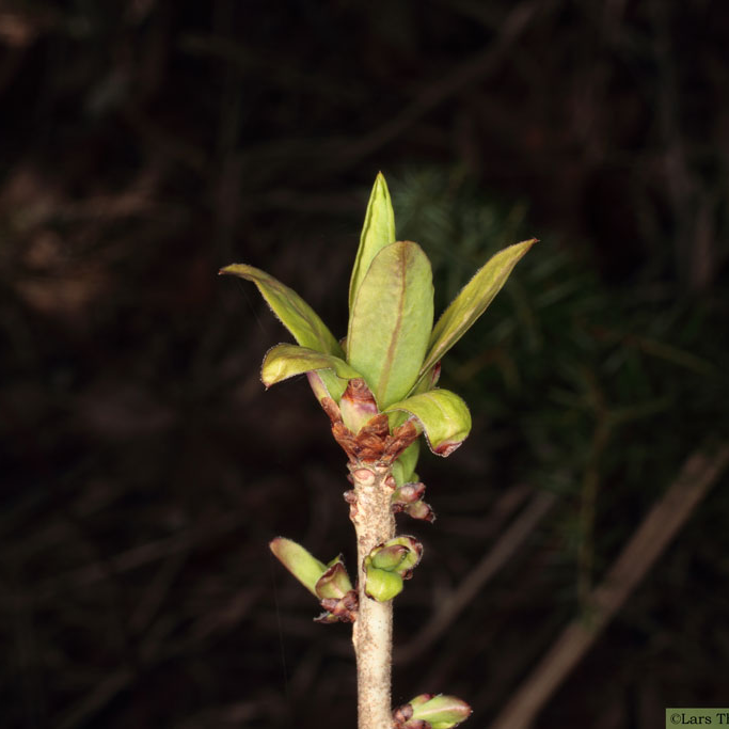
The curled young leaf at (392, 321) measures 0.9 cm across.
In the real world, the longest dimension of the curled young leaf at (392, 321) is about 1.9 cm.
The curled young leaf at (392, 321) is at a depth of 13.7 cm.
Along the camera's viewing axis, the green bud at (390, 566) is 13.9 cm out.
The green bud at (390, 566) and the curled young leaf at (392, 321) sit about 2.7 cm from each other.
